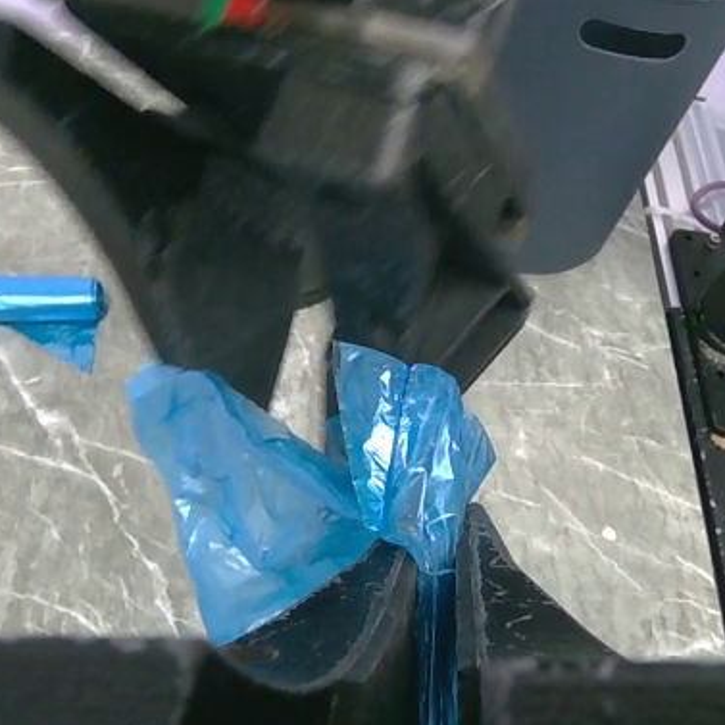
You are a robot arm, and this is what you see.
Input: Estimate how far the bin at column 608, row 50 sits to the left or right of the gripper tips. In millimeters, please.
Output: Right 76mm
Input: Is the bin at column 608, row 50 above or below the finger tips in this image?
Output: Above
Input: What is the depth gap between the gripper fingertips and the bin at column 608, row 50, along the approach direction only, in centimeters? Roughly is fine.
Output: 35cm
